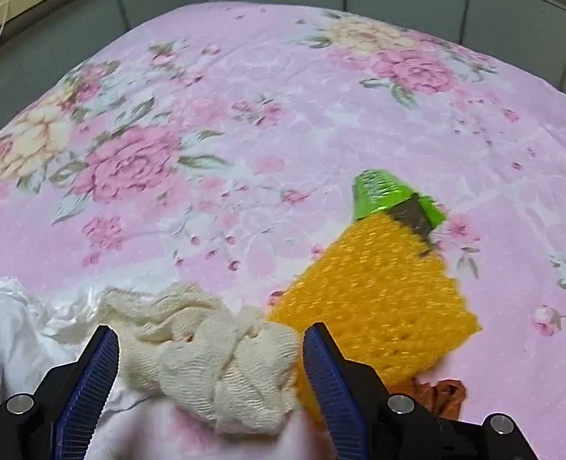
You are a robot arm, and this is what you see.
Q1. Report the depth value at pixel column 60, row 167. Tell me briefly.
A1. Around 24.3 cm.

Q2. Could you check which is nearer to the camera, pixel column 153, row 407 or pixel column 457, row 51? Tell me briefly.
A2. Pixel column 153, row 407, it seems.

Q3. what is distance of pixel column 239, row 417 to the camera
Tell me briefly.
A3. Around 12.2 cm.

Q4. nearer the camera? pixel column 152, row 12 or pixel column 293, row 334
Tell me briefly.
A4. Looks like pixel column 293, row 334.

Q5. Camera distance of pixel column 460, row 332? Answer in a sentence.
A5. Its depth is about 12.9 cm.

